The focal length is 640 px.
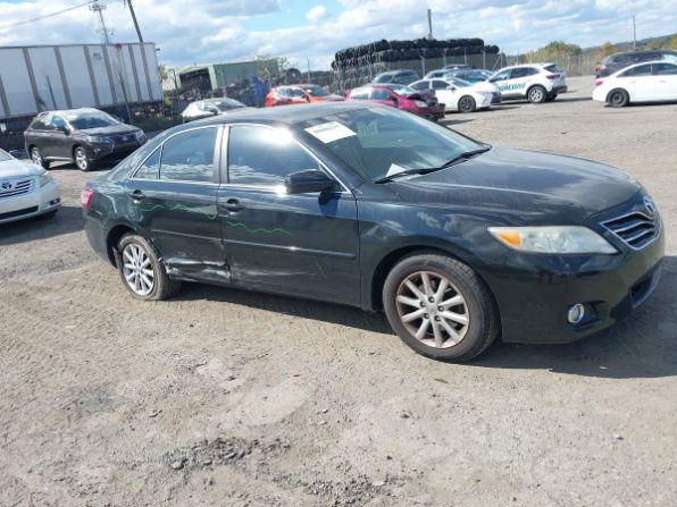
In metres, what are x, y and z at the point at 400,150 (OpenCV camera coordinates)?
(0.47, -0.78, 4.81)

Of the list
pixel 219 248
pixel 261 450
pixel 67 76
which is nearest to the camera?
pixel 261 450

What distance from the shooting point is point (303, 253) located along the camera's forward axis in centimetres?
451

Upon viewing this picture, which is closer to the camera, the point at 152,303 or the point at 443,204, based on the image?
the point at 443,204

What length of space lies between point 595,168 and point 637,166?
6204 millimetres

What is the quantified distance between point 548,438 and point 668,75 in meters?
19.9

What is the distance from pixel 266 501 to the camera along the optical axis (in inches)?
116

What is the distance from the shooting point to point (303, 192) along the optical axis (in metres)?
4.24

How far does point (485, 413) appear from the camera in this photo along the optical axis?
3483 mm

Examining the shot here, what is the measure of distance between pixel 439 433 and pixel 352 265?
1.35m

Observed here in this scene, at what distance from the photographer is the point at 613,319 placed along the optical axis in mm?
3787

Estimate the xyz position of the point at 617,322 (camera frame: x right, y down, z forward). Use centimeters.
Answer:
(173, 43, 395)

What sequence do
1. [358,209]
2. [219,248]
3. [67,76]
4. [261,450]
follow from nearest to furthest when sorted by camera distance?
1. [261,450]
2. [358,209]
3. [219,248]
4. [67,76]

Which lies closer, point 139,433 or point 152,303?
point 139,433

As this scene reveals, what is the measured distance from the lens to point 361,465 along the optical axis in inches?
124

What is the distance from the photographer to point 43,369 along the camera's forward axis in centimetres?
457

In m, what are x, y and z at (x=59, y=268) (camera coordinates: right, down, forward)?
(-3.20, 0.17, 7.28)

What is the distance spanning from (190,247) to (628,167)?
25.1ft

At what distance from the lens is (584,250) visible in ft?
11.9

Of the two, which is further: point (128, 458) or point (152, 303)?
point (152, 303)

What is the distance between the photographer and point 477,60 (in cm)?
4901

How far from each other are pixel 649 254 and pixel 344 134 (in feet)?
7.29

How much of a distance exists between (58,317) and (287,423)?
301 centimetres
